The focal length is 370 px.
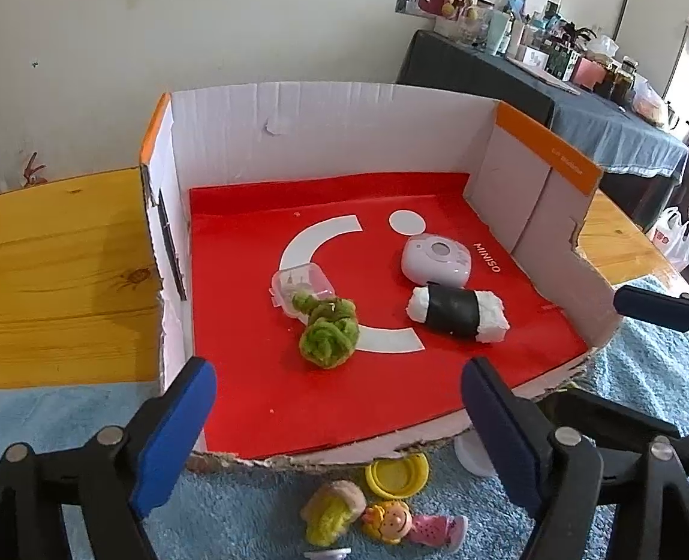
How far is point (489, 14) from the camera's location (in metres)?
0.914

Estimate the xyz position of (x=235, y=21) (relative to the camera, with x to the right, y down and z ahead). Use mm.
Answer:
(-331, -787, 889)

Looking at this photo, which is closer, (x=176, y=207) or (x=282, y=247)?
(x=176, y=207)

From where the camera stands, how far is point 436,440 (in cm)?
14.3

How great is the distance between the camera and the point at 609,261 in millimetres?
337

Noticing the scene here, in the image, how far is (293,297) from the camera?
21.1 centimetres

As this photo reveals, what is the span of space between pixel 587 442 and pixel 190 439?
9.7 centimetres

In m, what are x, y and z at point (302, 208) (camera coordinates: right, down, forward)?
(-0.035, -0.060, 0.305)

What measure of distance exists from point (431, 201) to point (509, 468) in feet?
0.970

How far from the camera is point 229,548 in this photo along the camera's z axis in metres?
0.131

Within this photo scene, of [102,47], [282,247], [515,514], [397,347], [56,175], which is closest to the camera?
[515,514]

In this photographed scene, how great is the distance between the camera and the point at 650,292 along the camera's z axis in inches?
6.18

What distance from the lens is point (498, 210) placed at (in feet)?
1.039

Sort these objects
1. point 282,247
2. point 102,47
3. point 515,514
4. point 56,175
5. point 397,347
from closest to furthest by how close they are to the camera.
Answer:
point 515,514 → point 397,347 → point 282,247 → point 102,47 → point 56,175

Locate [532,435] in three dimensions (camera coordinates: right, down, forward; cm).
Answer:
(4.1, 3.5, 6.9)

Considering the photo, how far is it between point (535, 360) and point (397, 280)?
114 mm

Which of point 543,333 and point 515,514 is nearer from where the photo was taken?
point 515,514

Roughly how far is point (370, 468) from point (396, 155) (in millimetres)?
246

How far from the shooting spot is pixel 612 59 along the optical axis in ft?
3.343

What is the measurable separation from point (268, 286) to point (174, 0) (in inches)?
42.19

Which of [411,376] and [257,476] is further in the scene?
[411,376]

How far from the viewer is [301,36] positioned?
3.270ft

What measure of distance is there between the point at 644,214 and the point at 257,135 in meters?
1.816
